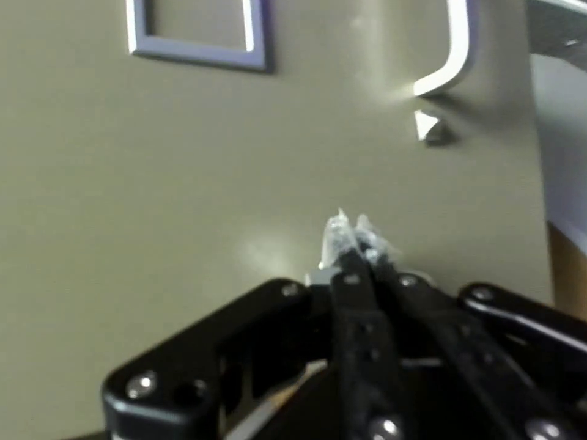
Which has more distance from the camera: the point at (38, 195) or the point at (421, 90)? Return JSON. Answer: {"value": "point at (421, 90)"}
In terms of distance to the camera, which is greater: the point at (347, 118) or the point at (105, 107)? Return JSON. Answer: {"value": "point at (347, 118)"}
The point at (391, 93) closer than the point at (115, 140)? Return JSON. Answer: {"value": false}
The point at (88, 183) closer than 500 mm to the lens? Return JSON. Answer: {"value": true}
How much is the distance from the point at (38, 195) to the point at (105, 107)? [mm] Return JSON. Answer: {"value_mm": 50}
